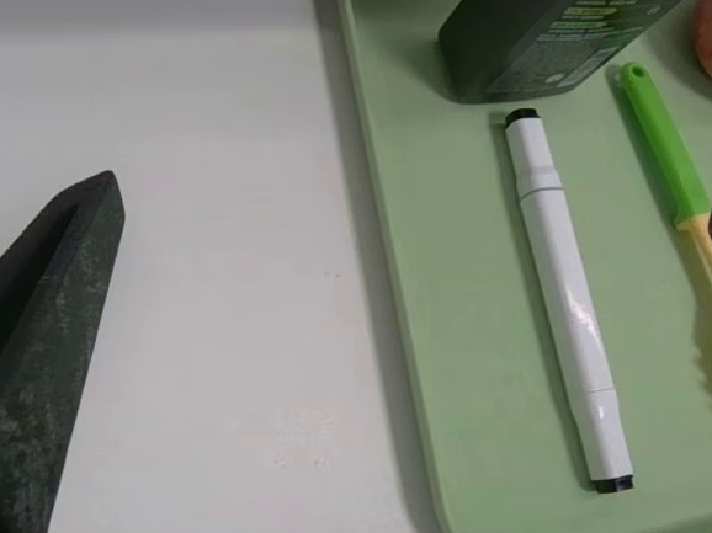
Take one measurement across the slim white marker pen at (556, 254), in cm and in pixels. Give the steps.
Real size ≈ 15.2 cm
Endpoints: (520, 110), (615, 491)
Size in pixels = √((615 − 520)² + (491 − 110)²) = 393 px
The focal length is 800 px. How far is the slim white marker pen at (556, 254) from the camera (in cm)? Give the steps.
Depth = focal length × real size ÷ size in pixels = 800 × 15.2 ÷ 393 = 30.9 cm
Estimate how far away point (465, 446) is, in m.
0.285
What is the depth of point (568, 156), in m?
0.346
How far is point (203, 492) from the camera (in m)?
0.255
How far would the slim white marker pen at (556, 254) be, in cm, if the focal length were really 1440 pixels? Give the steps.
Depth = focal length × real size ÷ size in pixels = 1440 × 15.2 ÷ 393 = 55.7 cm
